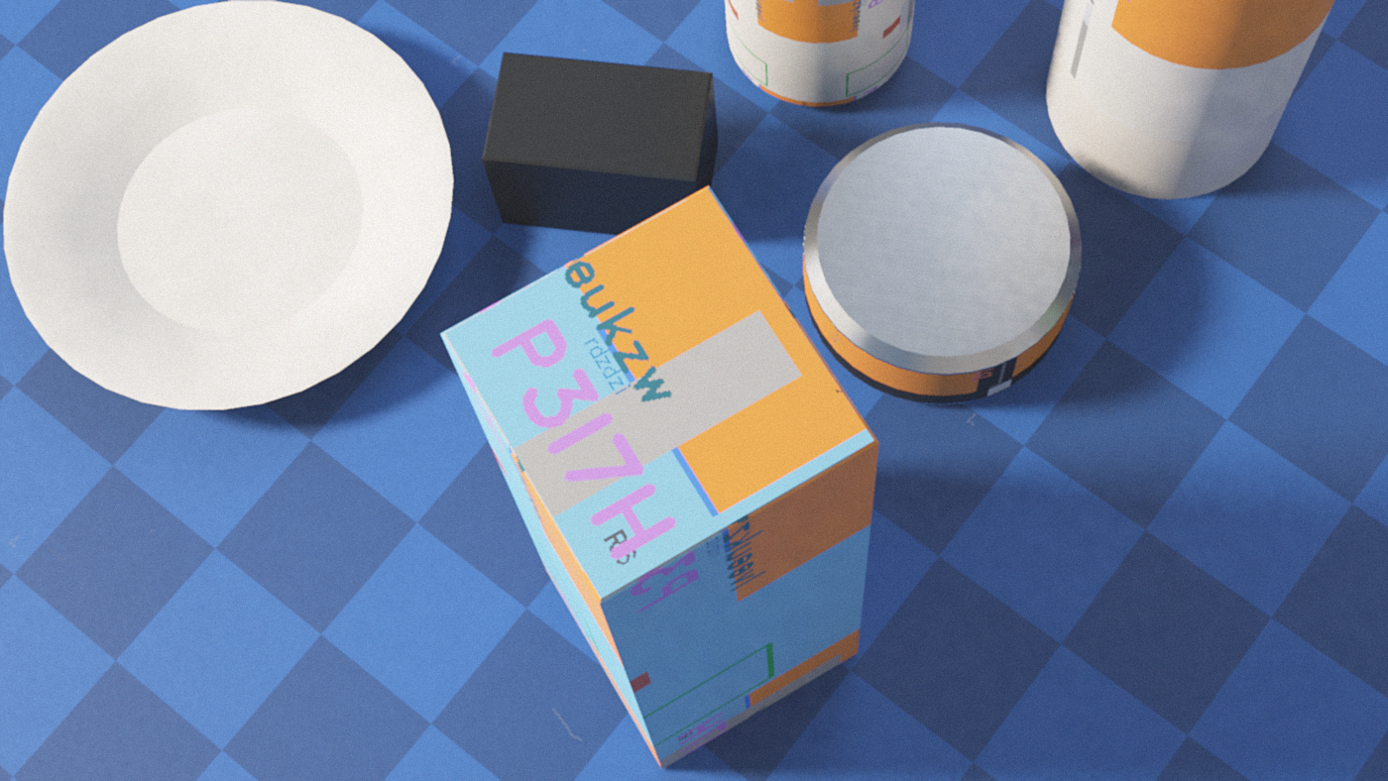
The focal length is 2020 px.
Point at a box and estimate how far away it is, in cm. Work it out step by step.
Pixel: (597, 142)
Endpoints: (487, 136), (715, 158)
Apparent size = sqrt((715 - 487)**2 + (158 - 136)**2) = 229 px
Actual size ~ 7.2 cm
Distance = focal length * actual size / apparent size = 2020 * 7.2 / 229 = 63.5 cm
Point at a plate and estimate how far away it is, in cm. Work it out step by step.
Pixel: (228, 204)
Endpoints: (23, 307), (432, 102)
Apparent size = sqrt((432 - 23)**2 + (307 - 102)**2) = 457 px
Actual size ~ 14.6 cm
Distance = focal length * actual size / apparent size = 2020 * 14.6 / 457 = 64.5 cm
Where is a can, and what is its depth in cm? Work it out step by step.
Pixel: (940, 262)
Endpoints: (932, 404), (950, 123)
Apparent size = sqrt((950 - 932)**2 + (404 - 123)**2) = 282 px
Actual size ~ 8.8 cm
Distance = focal length * actual size / apparent size = 2020 * 8.8 / 282 = 63.0 cm
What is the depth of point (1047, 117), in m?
0.669
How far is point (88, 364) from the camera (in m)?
0.635
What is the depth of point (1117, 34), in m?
0.584
